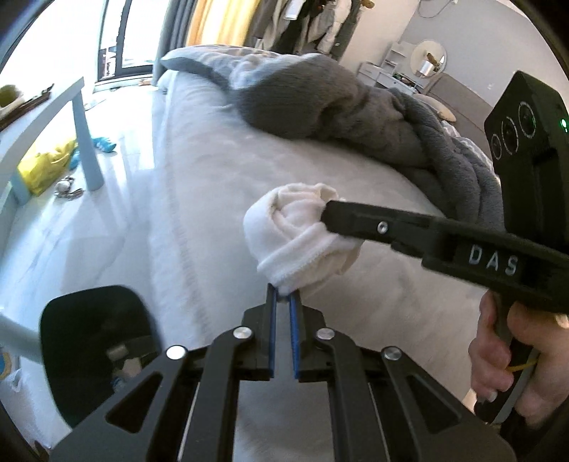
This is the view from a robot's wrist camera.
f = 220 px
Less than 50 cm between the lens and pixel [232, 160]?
yes
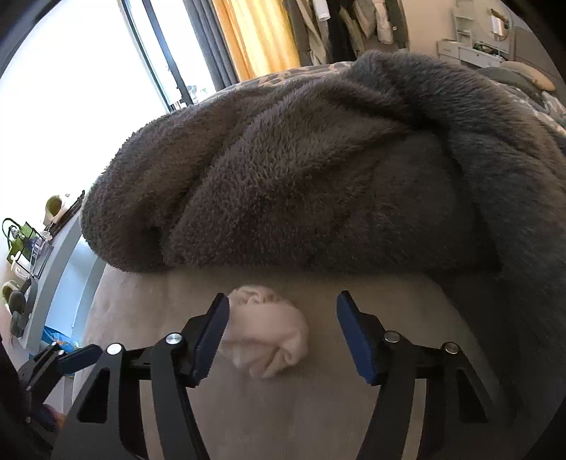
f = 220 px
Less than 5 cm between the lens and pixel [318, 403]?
no
